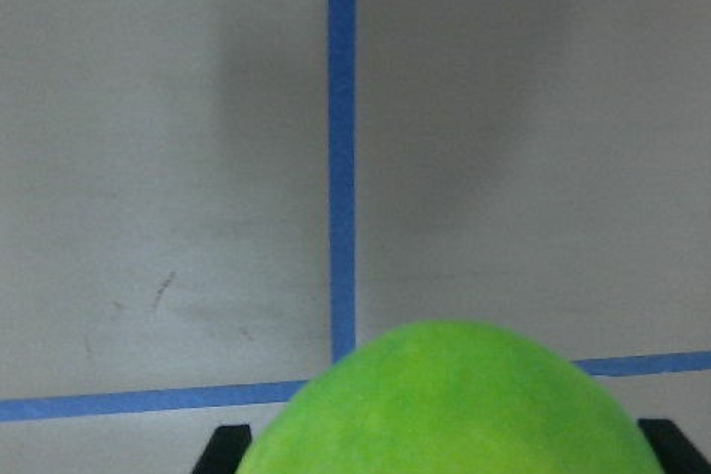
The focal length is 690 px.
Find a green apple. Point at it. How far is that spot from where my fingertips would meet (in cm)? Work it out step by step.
Where the fingertips would meet: pixel (440, 441), depth ≈ 16.0 cm
Green apple: pixel (453, 435), depth ≈ 13.9 cm
Forward = object depth − fingertip depth = 13.9 − 16.0 = -2.1 cm
Right of the fingertips ≈ 0.1 cm
Down from the fingertips ≈ -0.9 cm
Total distance = √(forward² + right² + down²) = √((-2.1)² + 0.1² + (-0.9)²) = 2.3 cm
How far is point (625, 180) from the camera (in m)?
0.281
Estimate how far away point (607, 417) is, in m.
0.154
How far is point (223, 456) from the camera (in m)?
0.132
